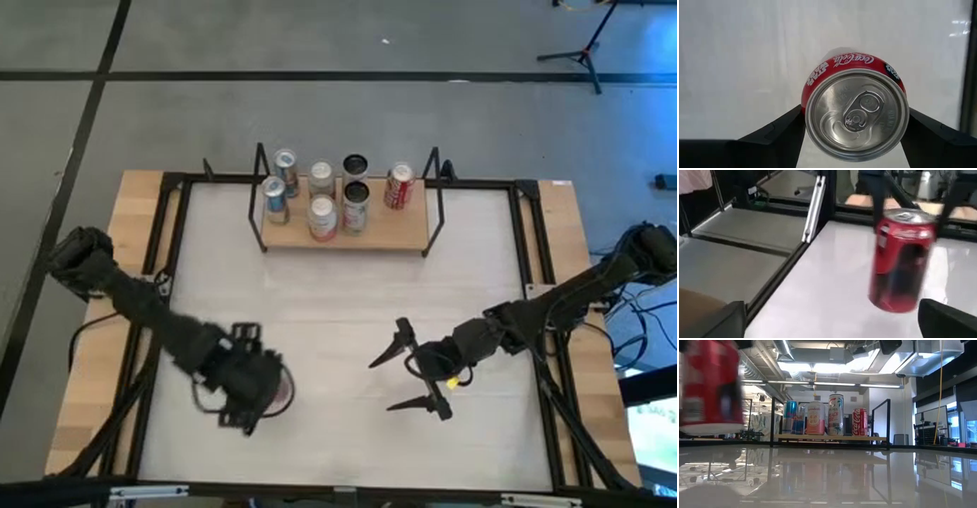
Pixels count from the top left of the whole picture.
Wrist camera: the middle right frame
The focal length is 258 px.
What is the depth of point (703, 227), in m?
2.368
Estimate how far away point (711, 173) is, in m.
2.388
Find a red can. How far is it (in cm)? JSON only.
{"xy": [899, 259], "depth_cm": 28.7}
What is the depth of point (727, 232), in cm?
226.5
